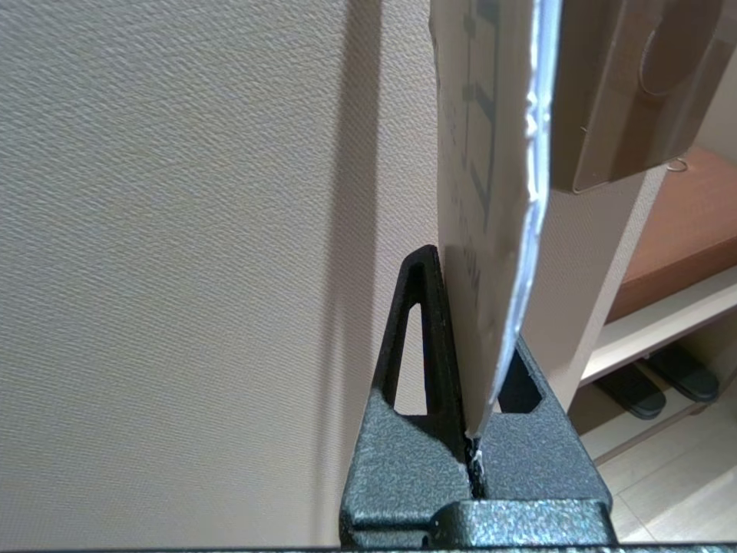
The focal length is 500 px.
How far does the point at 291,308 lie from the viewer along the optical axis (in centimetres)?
18.1

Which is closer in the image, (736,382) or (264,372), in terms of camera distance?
(264,372)

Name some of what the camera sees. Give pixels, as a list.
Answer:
- sign [496,230]

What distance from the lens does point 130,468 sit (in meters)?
0.19

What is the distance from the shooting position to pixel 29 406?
0.15 m

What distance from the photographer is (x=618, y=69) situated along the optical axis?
0.16 meters

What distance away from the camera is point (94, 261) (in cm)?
13.7

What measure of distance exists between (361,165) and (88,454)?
137mm

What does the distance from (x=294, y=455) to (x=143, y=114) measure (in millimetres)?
172

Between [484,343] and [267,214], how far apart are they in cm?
9.4

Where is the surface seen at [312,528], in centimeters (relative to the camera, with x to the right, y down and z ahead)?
(-3.3, 15.1, 29.7)

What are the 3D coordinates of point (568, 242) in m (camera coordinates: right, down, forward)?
(0.100, -0.017, 0.242)

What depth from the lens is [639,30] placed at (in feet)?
0.51

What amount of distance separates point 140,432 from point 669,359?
3.609 feet

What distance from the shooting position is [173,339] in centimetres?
16.5

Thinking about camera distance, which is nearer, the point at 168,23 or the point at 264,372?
the point at 168,23

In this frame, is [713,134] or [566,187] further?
[713,134]

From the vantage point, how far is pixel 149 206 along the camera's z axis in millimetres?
135
